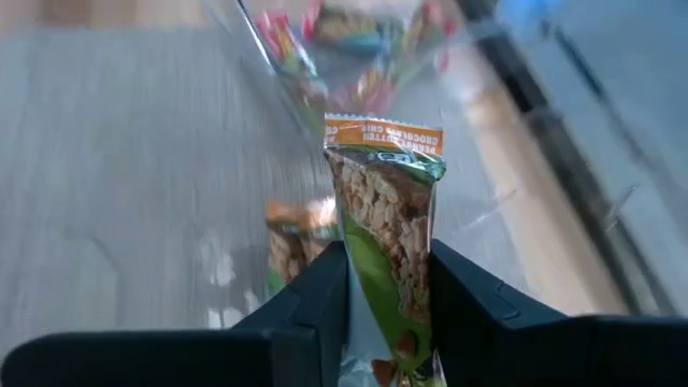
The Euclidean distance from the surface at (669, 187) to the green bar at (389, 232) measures 34.6 centimeters.
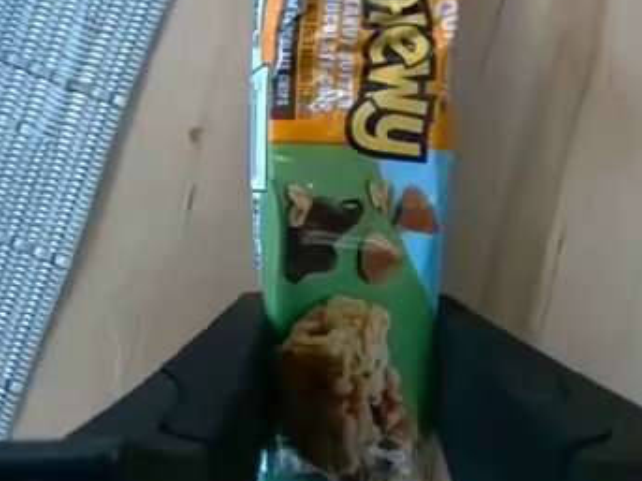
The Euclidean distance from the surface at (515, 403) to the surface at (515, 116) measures 4.4 centimeters.
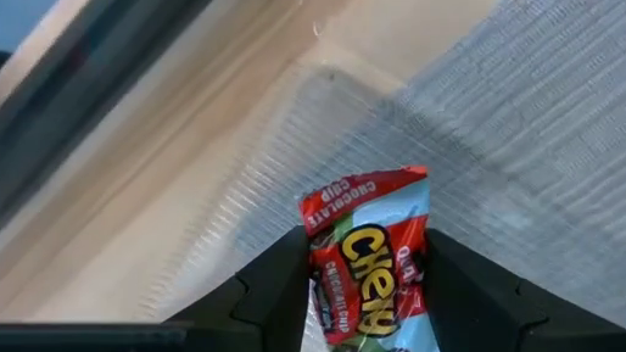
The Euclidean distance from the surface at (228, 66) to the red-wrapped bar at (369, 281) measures 9.1 centimeters.
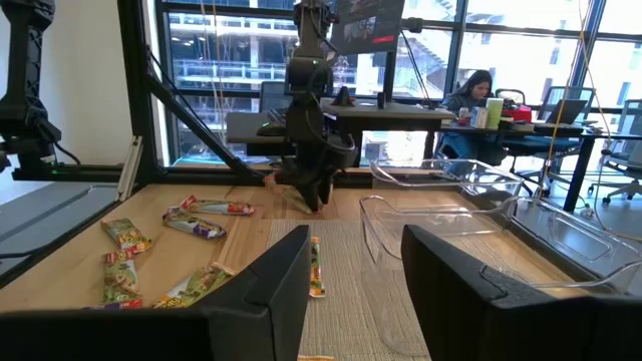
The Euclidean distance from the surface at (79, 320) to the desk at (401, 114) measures 116.4 centimeters.
